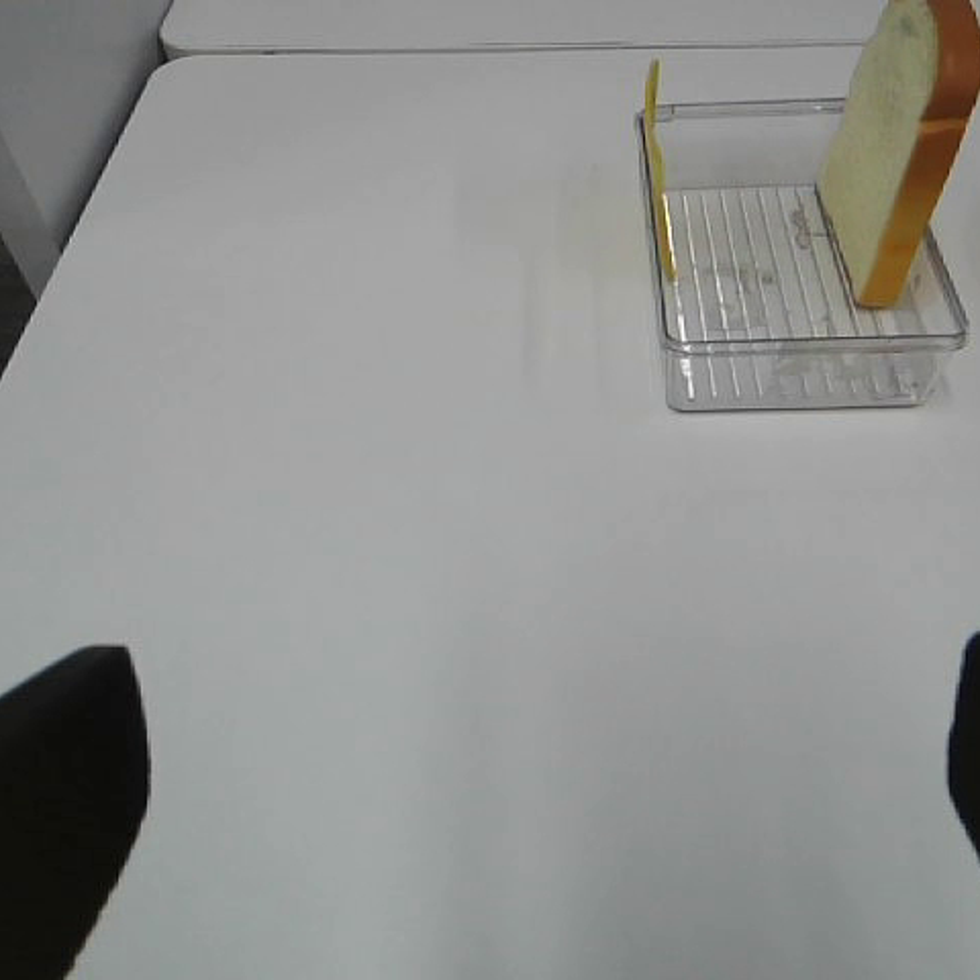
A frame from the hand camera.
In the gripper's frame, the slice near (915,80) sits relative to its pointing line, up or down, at 6.4 cm up.
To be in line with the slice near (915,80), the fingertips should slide 16.8 cm to the right.
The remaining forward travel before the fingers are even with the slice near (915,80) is 37.3 cm.
